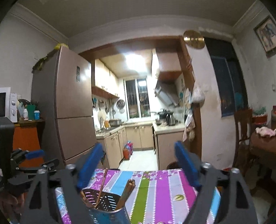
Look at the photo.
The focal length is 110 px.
**Question:** What's the range from the camera to the point at (x=140, y=142) in m?
**Answer:** 3.10 meters.

**Question:** Depth reading at the point at (x=224, y=117) in m?
**Answer:** 1.22 meters.

**Question:** What distance separates the point at (x=75, y=76) from the camera in m?
**Answer:** 0.99 meters.

